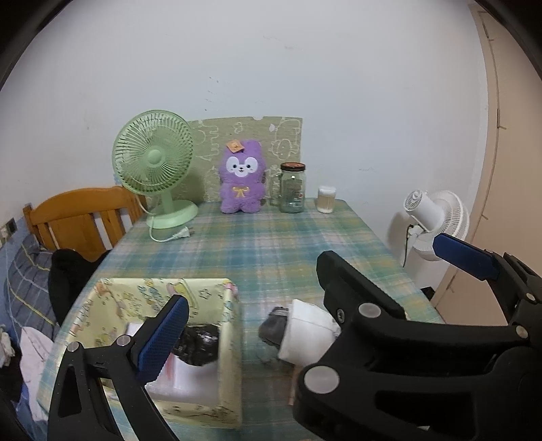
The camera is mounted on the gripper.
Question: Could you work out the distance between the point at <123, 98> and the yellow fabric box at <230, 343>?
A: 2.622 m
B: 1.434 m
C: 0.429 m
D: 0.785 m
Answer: D

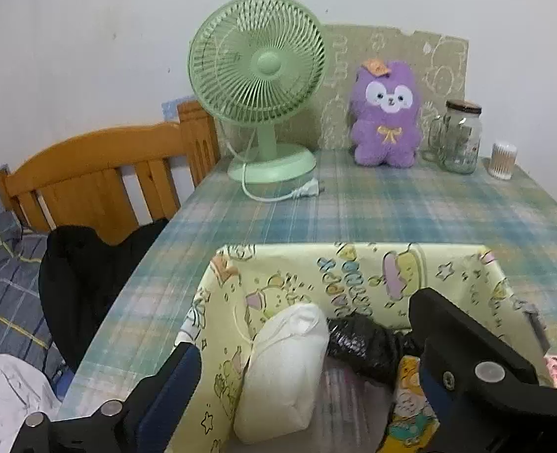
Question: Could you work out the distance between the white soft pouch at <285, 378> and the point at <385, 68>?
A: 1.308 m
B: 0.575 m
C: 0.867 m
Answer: B

